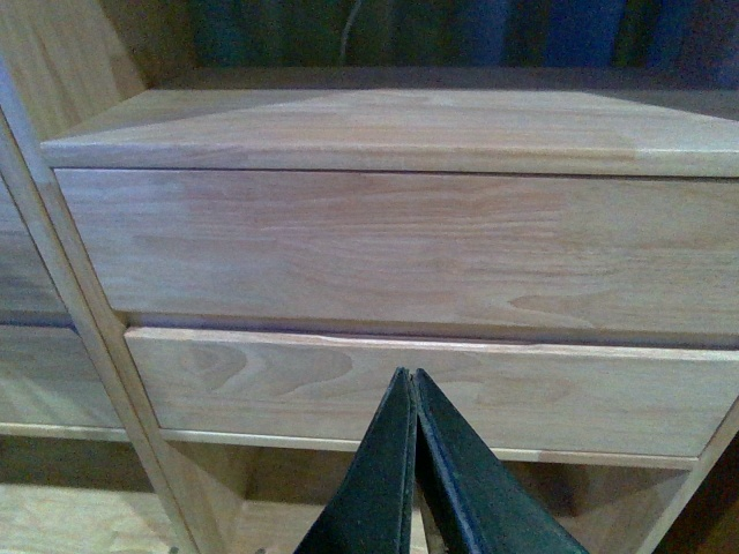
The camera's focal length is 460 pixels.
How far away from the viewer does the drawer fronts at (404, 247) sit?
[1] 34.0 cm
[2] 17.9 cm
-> 1
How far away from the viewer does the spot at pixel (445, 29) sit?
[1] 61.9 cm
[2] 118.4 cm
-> 1
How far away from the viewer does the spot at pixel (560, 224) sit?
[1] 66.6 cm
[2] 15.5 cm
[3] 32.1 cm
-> 3
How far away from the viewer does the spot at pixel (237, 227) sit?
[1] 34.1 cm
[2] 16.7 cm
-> 1
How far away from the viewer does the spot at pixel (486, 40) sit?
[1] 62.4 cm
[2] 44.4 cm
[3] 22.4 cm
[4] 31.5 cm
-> 1
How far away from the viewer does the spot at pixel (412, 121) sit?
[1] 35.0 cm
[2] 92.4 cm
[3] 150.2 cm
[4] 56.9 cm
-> 1
